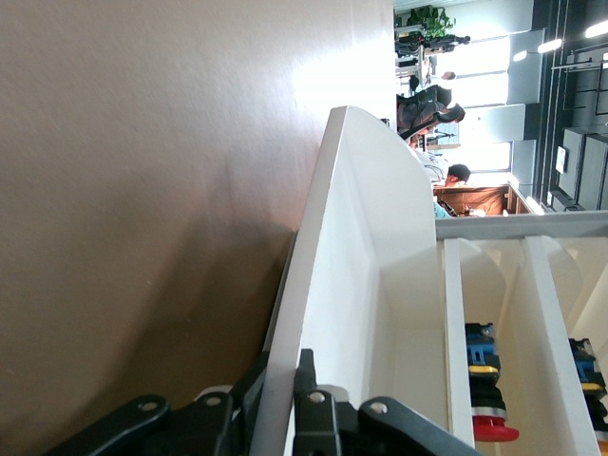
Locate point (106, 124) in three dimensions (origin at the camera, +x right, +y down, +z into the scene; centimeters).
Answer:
(-8.8, -4.7, 16.1)

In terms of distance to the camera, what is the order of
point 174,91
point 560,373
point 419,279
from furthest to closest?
point 419,279, point 560,373, point 174,91

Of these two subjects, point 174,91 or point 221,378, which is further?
point 221,378

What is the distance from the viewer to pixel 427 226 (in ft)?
1.048

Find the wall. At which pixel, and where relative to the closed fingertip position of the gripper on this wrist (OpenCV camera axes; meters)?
(342, 265), offset (0.037, -0.037, 0.110)

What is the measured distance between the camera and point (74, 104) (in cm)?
14.6

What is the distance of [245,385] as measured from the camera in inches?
5.07

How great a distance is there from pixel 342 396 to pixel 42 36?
0.171 meters

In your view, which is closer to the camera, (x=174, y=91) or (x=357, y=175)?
(x=174, y=91)

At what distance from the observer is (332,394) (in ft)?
0.426

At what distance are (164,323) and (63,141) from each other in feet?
0.333

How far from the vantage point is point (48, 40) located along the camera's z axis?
0.136 metres

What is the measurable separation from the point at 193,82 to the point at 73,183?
0.105 m

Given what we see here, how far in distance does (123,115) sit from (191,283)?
0.099 m

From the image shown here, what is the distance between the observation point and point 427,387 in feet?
1.187

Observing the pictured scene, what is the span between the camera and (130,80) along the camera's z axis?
17.4 centimetres

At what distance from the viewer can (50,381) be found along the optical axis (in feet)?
0.447

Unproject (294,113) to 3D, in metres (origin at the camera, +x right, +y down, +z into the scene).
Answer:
(-0.012, -0.123, 0.383)
